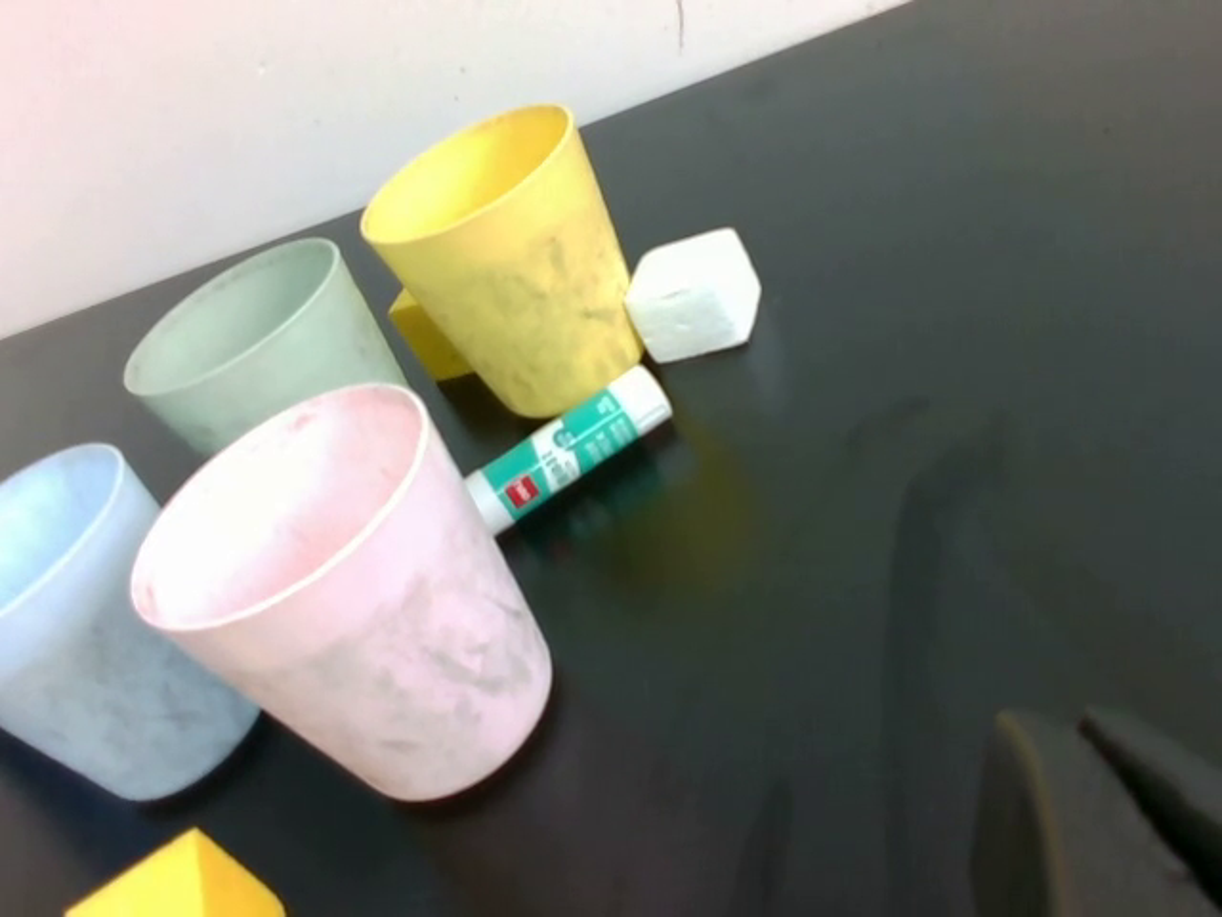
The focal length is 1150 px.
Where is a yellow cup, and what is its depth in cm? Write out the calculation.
Location: (493, 230)
Edge pixels: (438, 326), (603, 202)
Apparent size = sqrt((603 - 438)^2 + (326 - 202)^2) = 206 px
True size ≈ 6.5 cm
Depth = focal length * true size / apparent size = 1150 * 6.5 / 206 = 36.3 cm
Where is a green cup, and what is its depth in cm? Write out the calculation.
Location: (277, 333)
Edge pixels: (130, 391), (367, 305)
Apparent size = sqrt((367 - 130)^2 + (391 - 305)^2) = 252 px
True size ≈ 7.7 cm
Depth = focal length * true size / apparent size = 1150 * 7.7 / 252 = 35.1 cm
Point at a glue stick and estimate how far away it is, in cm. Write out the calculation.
Location: (587, 434)
Edge pixels: (551, 423), (584, 472)
Apparent size = sqrt((584 - 551)^2 + (472 - 423)^2) = 59 px
True size ≈ 1.8 cm
Depth = focal length * true size / apparent size = 1150 * 1.8 / 59 = 35.1 cm
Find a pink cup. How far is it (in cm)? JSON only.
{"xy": [312, 629], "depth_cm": 23.9}
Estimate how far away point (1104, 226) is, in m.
0.34
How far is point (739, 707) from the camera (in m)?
0.27
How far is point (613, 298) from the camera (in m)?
0.37
